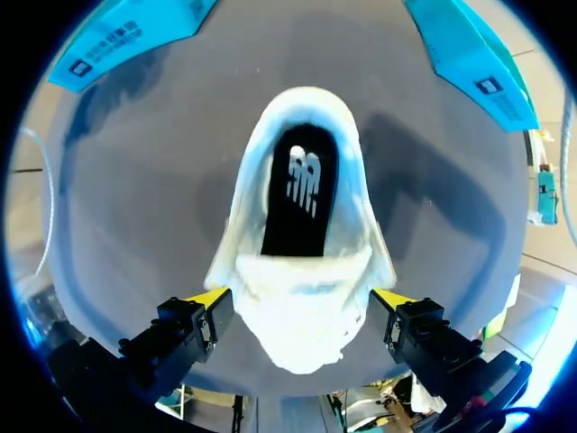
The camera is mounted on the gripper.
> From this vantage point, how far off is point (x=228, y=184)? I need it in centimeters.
About 19.2cm
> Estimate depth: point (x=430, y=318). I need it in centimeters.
About 6.2cm
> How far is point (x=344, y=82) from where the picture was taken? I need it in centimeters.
About 18.8cm
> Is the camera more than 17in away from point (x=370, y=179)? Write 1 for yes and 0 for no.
0
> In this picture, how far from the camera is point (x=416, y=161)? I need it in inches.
About 8.5in
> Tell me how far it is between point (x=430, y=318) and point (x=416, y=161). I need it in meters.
About 0.223m
